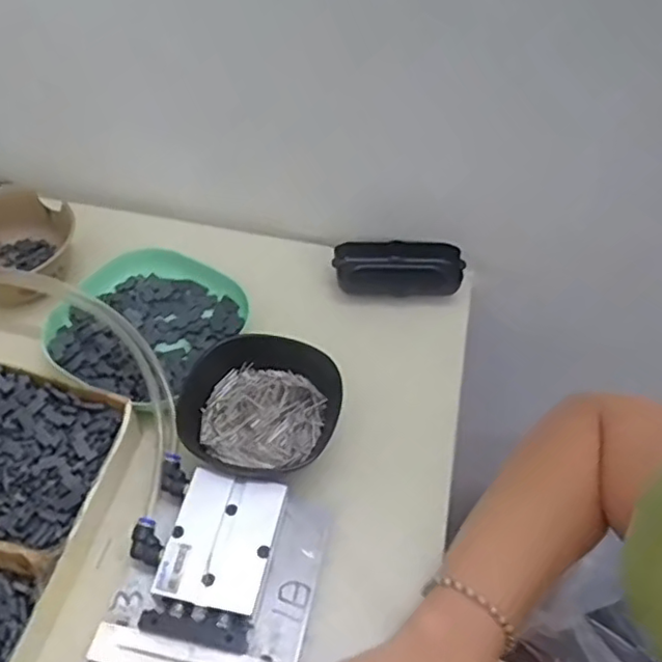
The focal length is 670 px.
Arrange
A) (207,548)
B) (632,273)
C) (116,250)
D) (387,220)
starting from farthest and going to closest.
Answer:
(116,250)
(387,220)
(632,273)
(207,548)

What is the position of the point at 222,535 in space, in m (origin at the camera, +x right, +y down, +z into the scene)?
(-0.067, 0.126, 0.409)

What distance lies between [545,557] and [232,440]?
0.22 metres

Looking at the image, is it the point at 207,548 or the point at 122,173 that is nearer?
the point at 207,548

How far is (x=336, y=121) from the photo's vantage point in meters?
0.50

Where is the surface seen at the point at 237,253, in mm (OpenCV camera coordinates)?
(-87, -71, 614)

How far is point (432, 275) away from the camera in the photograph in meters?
0.57

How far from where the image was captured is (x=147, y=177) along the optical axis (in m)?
0.65

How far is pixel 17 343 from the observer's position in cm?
55.2

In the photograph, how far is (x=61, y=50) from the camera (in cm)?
57.6

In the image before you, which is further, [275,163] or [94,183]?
[94,183]

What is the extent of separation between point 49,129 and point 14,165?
0.196 feet

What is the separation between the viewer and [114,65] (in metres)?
0.57

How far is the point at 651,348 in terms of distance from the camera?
546 mm

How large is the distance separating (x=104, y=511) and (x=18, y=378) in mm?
110

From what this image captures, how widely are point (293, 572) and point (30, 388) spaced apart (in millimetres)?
220

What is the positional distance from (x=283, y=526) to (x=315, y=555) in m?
0.03

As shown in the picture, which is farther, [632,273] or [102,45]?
[102,45]

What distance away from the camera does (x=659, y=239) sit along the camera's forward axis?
38.9 cm

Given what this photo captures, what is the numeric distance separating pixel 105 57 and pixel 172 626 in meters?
0.46

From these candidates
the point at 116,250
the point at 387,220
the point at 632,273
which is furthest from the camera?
the point at 116,250

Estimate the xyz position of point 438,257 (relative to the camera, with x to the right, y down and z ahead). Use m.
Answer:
(0.093, -0.063, 0.577)

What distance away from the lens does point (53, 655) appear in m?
0.39
